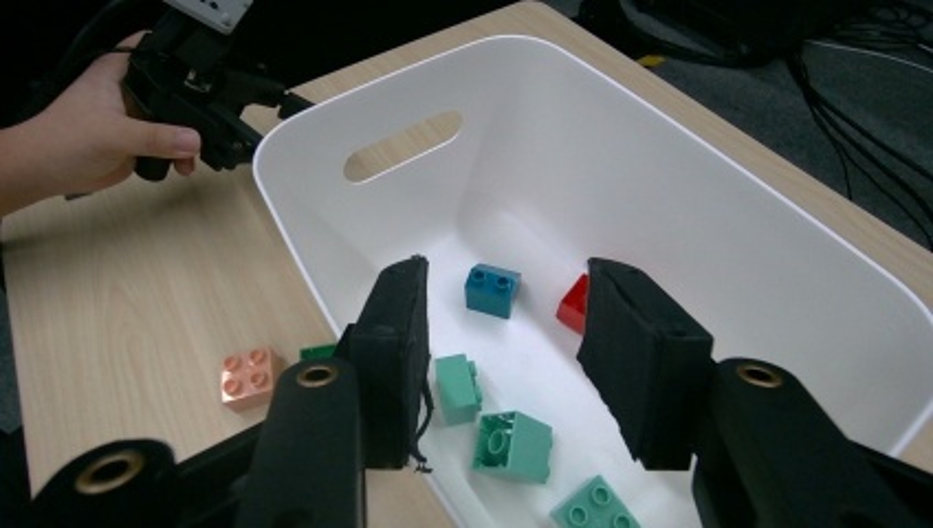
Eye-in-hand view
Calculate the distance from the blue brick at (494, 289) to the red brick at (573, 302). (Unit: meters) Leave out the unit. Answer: 0.053
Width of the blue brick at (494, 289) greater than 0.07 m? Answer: No
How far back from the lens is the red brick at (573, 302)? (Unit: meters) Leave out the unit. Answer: 0.315
